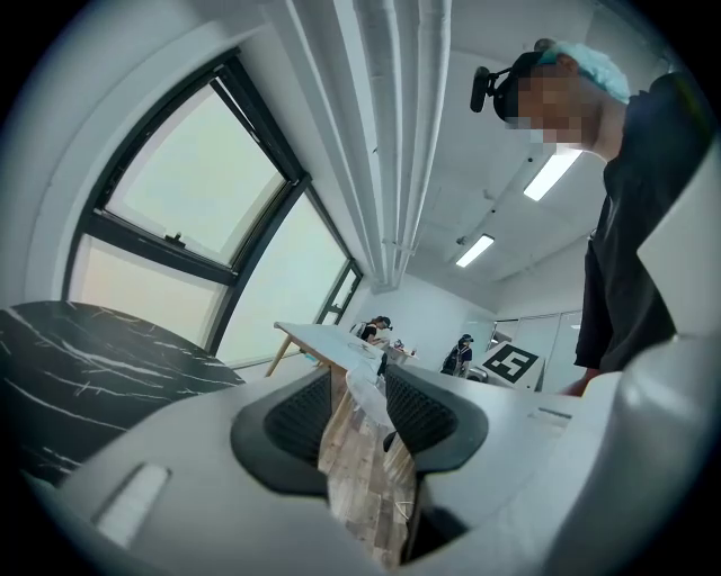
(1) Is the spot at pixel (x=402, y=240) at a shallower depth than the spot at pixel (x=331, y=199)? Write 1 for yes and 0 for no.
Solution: 0
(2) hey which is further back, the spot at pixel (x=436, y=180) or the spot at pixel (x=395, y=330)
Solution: the spot at pixel (x=395, y=330)
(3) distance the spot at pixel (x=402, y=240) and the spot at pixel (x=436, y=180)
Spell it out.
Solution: one hundred twenty-seven centimetres
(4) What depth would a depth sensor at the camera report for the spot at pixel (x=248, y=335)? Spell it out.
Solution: one hundred thirty-one centimetres
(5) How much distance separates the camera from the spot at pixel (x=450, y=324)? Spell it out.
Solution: three hundred eighty-one centimetres
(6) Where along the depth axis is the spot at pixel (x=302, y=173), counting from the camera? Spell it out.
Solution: one hundred six centimetres
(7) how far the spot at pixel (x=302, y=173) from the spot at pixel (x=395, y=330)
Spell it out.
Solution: three hundred sixty-one centimetres
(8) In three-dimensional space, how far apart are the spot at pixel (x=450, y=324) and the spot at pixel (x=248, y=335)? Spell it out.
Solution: four hundred nine centimetres
